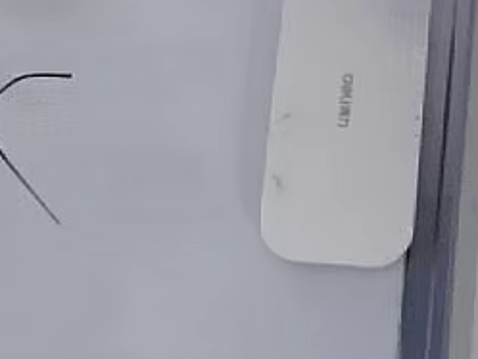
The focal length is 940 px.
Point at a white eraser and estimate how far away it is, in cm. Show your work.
Position in the image: (356, 23)
Opposite edges: (273, 107), (420, 119)
Span in the image = √((420 - 273)² + (119 - 107)²) = 147 px
Physical span ≈ 6.0 cm
Distance from the camera = focal length · physical span / span in the image = 940 · 6.0 / 147 = 38.4 cm
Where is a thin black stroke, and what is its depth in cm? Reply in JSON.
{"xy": [22, 77], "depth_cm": 44.4}
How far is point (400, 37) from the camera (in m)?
0.388
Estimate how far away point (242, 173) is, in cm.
41.6
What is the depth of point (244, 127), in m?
0.420
